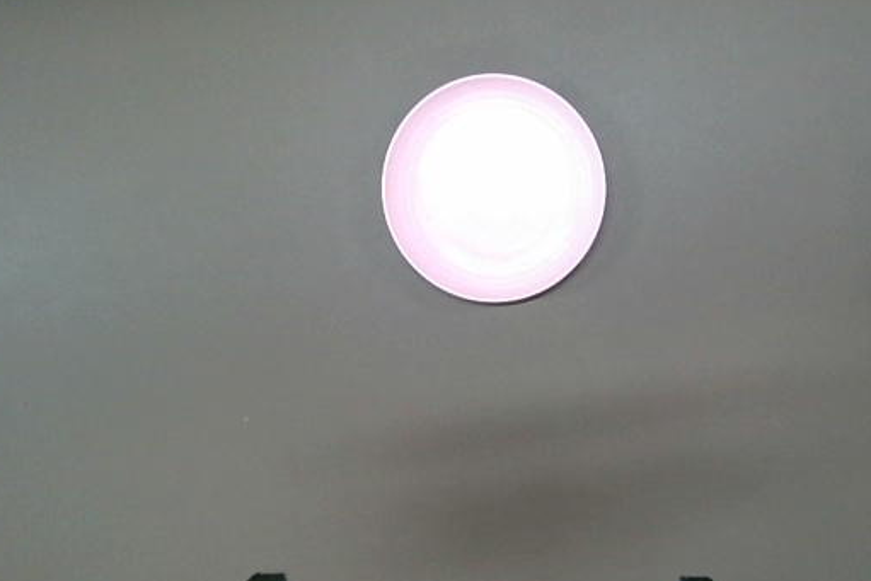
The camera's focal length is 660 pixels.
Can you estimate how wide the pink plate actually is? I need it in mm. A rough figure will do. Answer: Maybe 198 mm.
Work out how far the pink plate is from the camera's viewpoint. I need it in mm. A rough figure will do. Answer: That's 593 mm.
